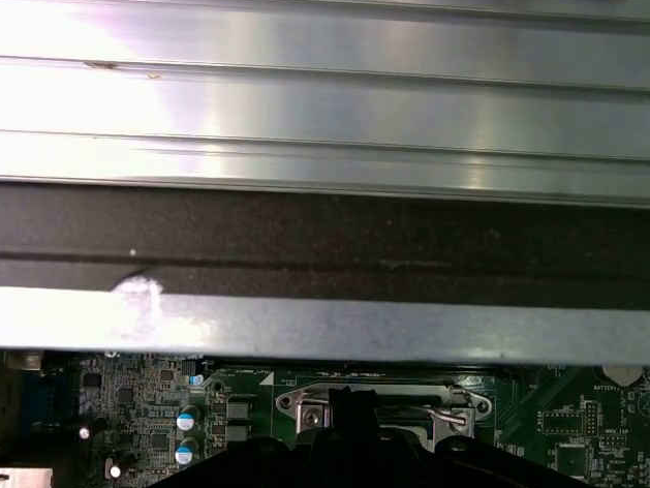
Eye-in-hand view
**What's the distance from my viewpoint to the point at x=353, y=152?
A: 41.6 cm
B: 74.2 cm
C: 13.1 cm
D: 23.3 cm**
D: 23.3 cm

**Estimate how far the point at x=436, y=112 lies from the point at x=227, y=369 in the physical scene.
A: 60.5 cm
B: 32.7 cm
C: 17.7 cm
D: 9.6 cm**
C: 17.7 cm

**The point at x=227, y=369 or the point at x=436, y=112: which one is nearer the camera?
A: the point at x=436, y=112
B: the point at x=227, y=369**
B: the point at x=227, y=369

**does the camera sit more than 50 cm from the point at x=497, y=113
A: Yes
B: No**
B: No

**Say how far the point at x=353, y=152 is from the point at x=318, y=67.
A: 5.0 cm
B: 3.0 cm
C: 1.0 cm
D: 1.8 cm**
A: 5.0 cm

